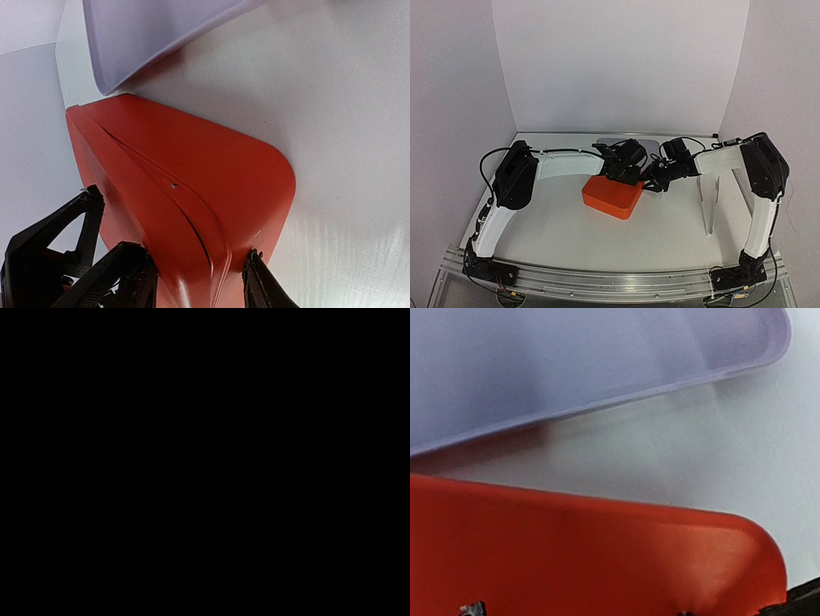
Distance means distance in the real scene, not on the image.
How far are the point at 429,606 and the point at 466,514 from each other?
3.2 centimetres

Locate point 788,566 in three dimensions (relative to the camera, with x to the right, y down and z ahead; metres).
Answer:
(0.089, 0.053, 0.169)

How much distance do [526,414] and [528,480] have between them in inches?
1.20

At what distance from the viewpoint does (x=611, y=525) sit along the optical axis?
10.2 centimetres

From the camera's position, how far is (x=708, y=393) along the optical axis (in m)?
0.180

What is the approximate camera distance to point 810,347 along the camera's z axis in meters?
0.196

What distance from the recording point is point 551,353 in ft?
0.571

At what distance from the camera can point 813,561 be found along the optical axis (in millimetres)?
171

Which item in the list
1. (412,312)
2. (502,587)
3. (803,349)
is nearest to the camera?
(502,587)

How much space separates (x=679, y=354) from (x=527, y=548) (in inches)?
5.01

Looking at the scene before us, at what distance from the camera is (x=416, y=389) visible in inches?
6.40

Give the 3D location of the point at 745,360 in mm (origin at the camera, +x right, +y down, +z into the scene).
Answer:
(71, -54, 186)

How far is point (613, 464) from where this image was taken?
0.167 meters

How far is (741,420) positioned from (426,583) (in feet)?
0.515

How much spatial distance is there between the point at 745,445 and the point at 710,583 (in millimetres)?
96

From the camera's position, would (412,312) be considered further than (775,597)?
Yes

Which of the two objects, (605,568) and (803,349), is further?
(803,349)

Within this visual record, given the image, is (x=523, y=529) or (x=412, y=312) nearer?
(x=523, y=529)

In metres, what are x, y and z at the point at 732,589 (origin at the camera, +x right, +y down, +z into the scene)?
(0.035, 0.038, 0.102)

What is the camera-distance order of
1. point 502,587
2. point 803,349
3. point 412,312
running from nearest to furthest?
point 502,587, point 412,312, point 803,349

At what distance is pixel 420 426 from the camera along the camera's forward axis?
0.160 meters

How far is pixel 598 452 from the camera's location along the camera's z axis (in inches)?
6.59

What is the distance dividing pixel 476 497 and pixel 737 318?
0.553 ft
